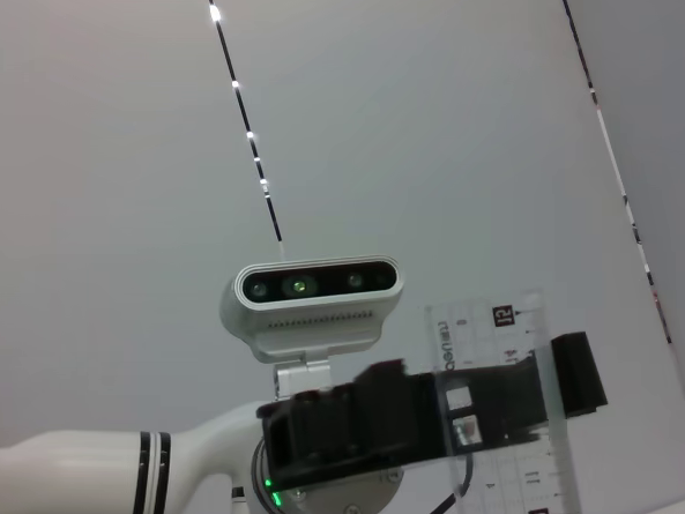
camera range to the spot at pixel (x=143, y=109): 78.4 centimeters
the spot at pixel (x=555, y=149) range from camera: 82.0 centimeters
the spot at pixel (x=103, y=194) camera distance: 77.4 centimeters
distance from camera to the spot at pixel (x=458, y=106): 81.6 centimeters
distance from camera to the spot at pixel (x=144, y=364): 76.7 centimeters
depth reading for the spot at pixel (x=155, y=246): 77.6 centimeters
